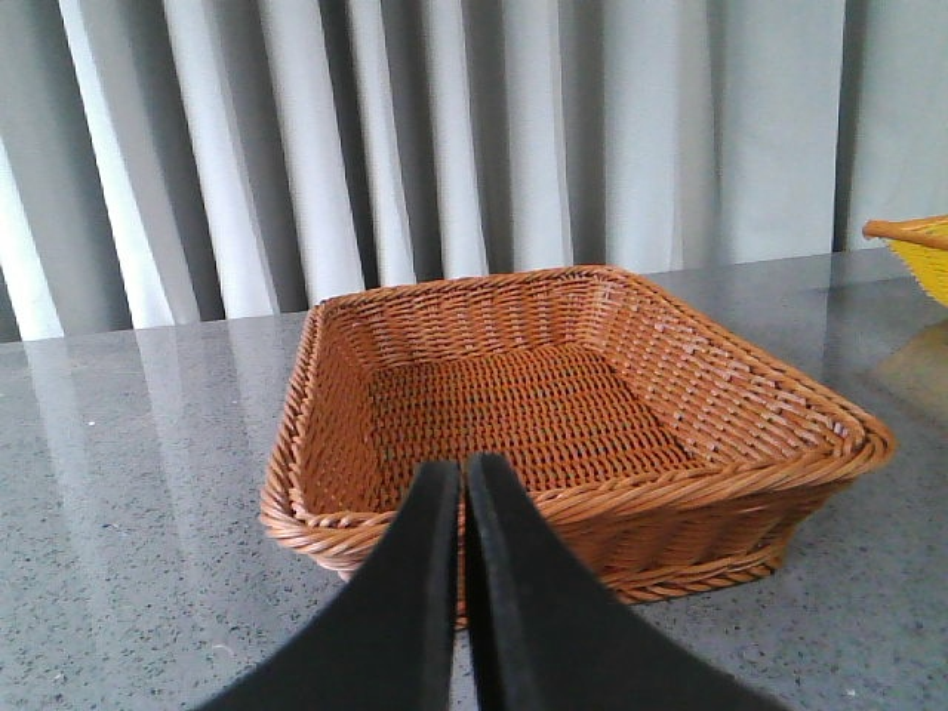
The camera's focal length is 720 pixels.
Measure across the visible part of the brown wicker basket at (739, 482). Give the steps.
Physical size ≈ 25.6 cm
Opposite edges: (286, 404), (888, 457)
Apparent size = sqrt((888 - 286)^2 + (457 - 404)^2) = 604 px
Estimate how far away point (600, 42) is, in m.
0.736
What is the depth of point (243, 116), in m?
0.721
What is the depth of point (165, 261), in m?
0.745
